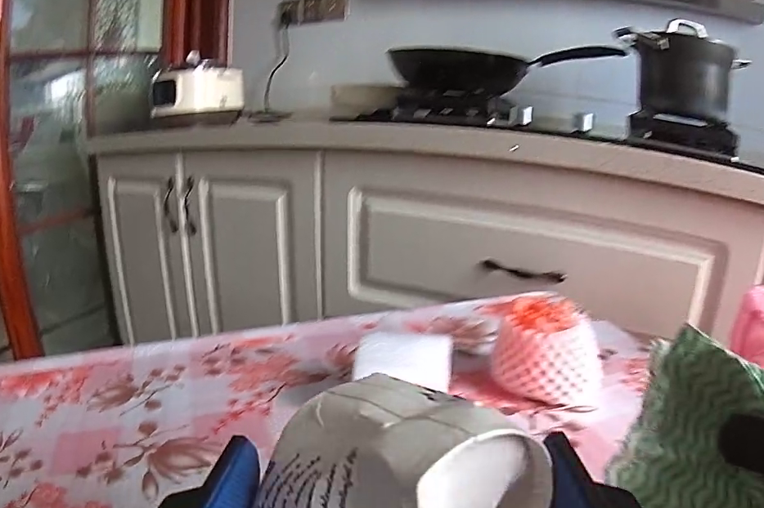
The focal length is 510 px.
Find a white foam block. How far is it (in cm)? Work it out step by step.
Position in the image: (411, 357)
Edge pixels: (356, 351), (451, 364)
Apparent size = √((451 − 356)² + (364 − 351)²) = 96 px
Actual size ≈ 7.0 cm
Depth = focal length × actual size / apparent size = 510 × 7.0 / 96 = 37.2 cm
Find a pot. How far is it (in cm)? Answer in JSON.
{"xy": [689, 65], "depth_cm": 70.8}
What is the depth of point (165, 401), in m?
0.384
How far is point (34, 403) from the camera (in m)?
0.361
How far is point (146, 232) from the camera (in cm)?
115.0
